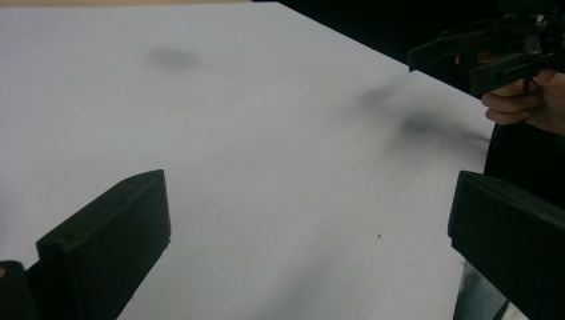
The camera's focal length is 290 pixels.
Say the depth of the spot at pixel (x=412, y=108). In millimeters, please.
400

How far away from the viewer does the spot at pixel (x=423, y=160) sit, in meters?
0.303

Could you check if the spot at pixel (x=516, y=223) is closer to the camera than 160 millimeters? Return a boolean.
True

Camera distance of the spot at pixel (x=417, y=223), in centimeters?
22.9

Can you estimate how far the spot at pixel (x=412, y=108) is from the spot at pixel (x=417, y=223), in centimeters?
22.2

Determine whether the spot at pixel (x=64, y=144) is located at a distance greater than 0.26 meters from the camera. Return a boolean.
False

